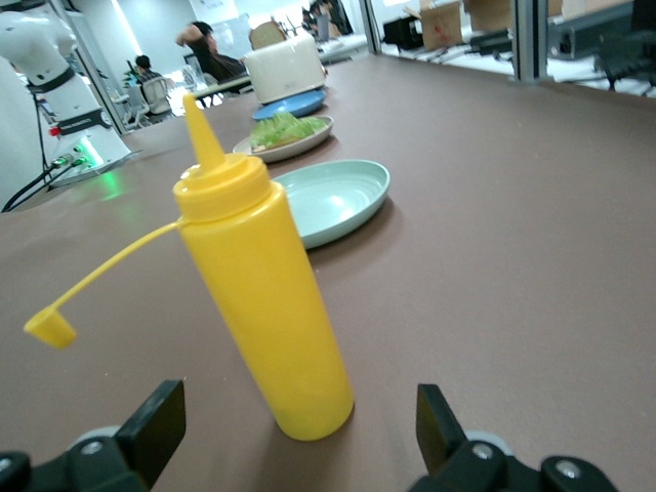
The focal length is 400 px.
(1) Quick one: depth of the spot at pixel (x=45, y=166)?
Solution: It's about 113.6 centimetres away.
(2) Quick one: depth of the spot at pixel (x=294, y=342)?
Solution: It's about 17.7 centimetres away.
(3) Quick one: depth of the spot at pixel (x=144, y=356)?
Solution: It's about 31.9 centimetres away.
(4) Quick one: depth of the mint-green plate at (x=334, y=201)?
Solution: It's about 46.4 centimetres away.
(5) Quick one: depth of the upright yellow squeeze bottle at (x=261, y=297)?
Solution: It's about 16.3 centimetres away.
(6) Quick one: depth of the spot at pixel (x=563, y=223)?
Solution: It's about 31.7 centimetres away.
